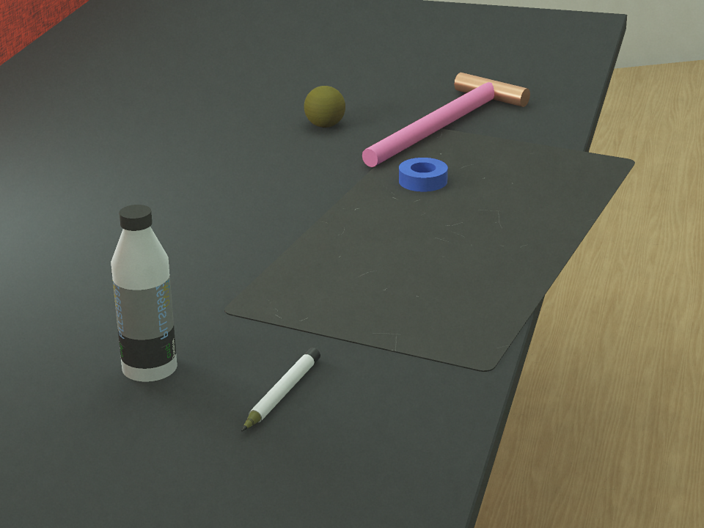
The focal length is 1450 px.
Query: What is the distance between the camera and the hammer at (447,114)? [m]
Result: 1.97m
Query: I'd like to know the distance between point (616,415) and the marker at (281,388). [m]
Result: 1.41m
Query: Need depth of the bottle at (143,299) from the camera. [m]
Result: 1.38m
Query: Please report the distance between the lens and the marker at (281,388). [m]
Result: 1.39m
